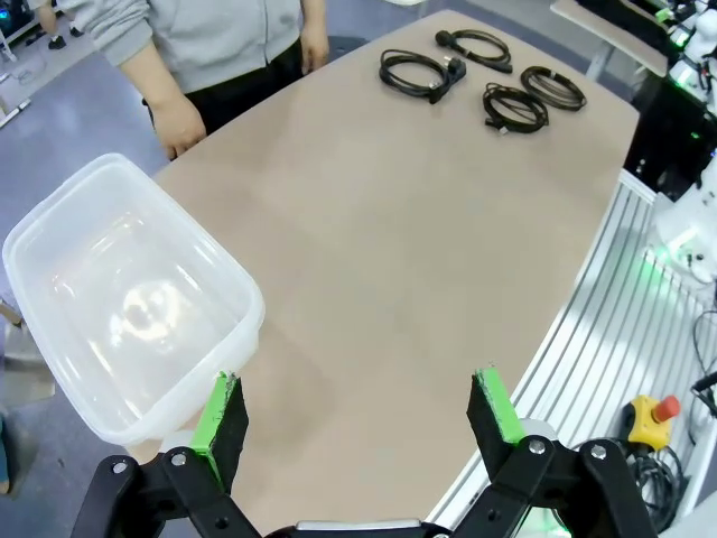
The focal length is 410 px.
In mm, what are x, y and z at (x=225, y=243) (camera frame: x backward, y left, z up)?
(-521, 177, 44)

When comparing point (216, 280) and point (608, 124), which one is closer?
point (216, 280)

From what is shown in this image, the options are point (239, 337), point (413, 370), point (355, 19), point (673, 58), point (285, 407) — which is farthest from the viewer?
point (355, 19)

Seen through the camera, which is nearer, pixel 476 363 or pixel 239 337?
pixel 239 337

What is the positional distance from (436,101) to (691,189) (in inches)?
24.14

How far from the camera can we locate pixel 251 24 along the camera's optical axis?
0.626 m

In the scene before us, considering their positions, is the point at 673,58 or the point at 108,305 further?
the point at 673,58

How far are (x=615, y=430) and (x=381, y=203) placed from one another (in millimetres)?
550

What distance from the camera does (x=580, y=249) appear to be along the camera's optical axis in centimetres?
55.8

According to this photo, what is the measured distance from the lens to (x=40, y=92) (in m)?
2.054

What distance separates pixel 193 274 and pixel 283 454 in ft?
0.796

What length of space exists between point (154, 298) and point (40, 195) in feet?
6.131

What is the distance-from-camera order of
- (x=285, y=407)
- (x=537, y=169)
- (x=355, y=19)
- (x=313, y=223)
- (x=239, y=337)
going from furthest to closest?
(x=355, y=19), (x=537, y=169), (x=313, y=223), (x=285, y=407), (x=239, y=337)

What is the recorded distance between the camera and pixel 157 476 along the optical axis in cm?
8.8

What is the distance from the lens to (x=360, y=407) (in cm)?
42.9

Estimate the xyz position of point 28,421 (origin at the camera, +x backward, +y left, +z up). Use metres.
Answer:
(-1.131, 1.286, -0.566)

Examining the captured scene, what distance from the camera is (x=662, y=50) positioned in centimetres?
126.6

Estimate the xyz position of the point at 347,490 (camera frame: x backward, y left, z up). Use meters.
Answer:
(-0.383, 0.011, -0.222)

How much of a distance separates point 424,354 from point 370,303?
0.090 m

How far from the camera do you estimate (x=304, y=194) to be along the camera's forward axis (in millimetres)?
569

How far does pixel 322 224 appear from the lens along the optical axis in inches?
21.45

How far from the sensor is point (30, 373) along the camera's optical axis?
4.031ft

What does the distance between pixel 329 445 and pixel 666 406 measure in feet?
1.708
